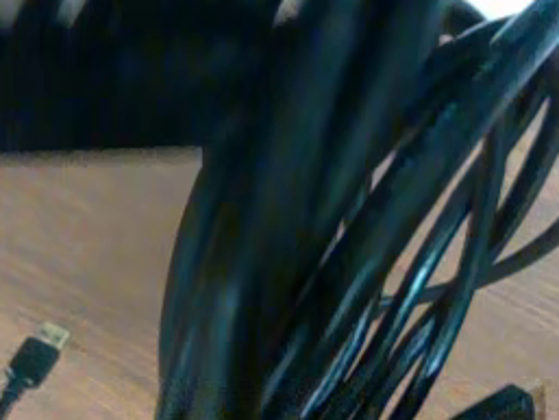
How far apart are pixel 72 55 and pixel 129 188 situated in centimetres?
46.2

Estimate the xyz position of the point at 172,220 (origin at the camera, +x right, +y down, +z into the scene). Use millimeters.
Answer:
(-75, 8, 494)

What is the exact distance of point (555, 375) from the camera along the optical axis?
0.43 meters

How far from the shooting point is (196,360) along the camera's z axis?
7.7 cm

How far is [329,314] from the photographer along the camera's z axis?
8.6cm

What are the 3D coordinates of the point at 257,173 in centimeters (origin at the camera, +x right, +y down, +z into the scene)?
(-0.3, -0.4, 7.8)

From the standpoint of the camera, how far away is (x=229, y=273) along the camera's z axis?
0.253 feet

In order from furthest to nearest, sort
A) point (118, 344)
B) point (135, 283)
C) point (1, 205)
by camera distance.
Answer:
point (1, 205), point (135, 283), point (118, 344)

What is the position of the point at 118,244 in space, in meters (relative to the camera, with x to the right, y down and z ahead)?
(-0.112, 0.024, 0.481)

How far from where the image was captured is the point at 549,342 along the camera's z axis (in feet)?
1.46

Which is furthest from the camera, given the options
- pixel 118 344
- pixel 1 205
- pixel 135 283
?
pixel 1 205

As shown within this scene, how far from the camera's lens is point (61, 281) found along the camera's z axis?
45.9cm

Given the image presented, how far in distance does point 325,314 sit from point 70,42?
1.71 inches

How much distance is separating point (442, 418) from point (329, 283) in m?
0.35

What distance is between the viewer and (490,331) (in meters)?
0.45

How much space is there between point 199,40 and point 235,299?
27 mm

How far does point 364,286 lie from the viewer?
0.09 meters

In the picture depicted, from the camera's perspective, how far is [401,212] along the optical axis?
0.09 meters

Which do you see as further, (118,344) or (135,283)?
(135,283)

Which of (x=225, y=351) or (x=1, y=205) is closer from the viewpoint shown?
(x=225, y=351)

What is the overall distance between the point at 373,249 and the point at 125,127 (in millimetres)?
35

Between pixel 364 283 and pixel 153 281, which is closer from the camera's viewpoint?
pixel 364 283
